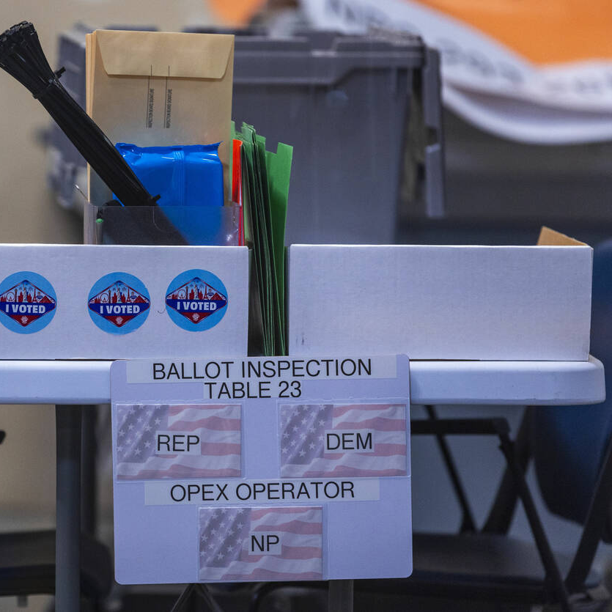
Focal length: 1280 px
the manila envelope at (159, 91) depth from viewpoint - 1.39 metres
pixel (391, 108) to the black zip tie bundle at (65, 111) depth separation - 0.71 metres
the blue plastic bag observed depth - 1.35 metres
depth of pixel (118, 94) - 1.38 metres
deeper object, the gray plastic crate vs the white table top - The gray plastic crate
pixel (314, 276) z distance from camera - 1.30 metres
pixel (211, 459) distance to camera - 1.30 metres
